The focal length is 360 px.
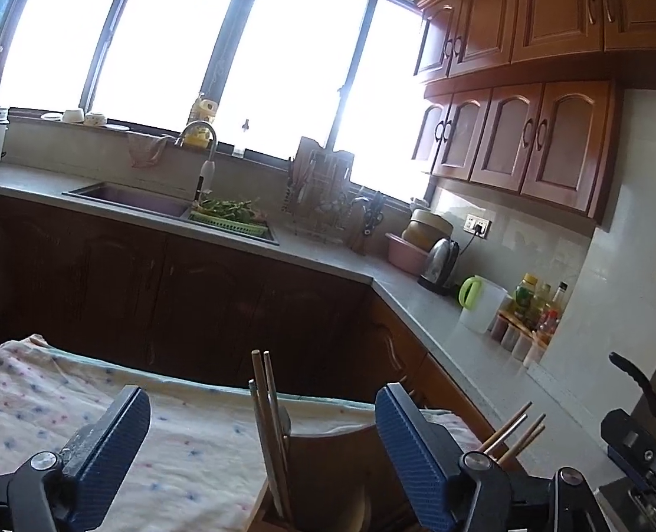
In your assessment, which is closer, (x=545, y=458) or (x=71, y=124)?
(x=545, y=458)

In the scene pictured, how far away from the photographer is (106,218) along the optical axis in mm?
1016

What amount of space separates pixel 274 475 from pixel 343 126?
1.890 metres

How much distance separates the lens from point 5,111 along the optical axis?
3.329 ft

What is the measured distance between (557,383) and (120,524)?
991 millimetres

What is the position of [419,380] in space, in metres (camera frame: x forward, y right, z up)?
(0.883, 0.241, -0.285)

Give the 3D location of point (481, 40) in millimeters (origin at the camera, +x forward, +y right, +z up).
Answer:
(1142, 646, 880)

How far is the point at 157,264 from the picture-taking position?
3.638 ft

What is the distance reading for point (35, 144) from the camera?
1297 millimetres

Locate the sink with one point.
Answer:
[123,198]

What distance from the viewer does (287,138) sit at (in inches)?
70.91

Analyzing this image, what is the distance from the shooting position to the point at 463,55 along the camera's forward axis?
1262 millimetres

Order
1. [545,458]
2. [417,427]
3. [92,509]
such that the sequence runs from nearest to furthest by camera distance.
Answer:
[92,509]
[417,427]
[545,458]

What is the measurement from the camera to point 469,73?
1.231 meters

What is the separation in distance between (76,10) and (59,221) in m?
1.391

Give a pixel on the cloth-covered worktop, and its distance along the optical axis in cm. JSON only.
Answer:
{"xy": [52, 436], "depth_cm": 27.3}

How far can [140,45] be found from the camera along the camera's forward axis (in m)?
1.476

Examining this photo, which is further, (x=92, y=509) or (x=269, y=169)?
(x=269, y=169)

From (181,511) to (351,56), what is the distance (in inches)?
80.95
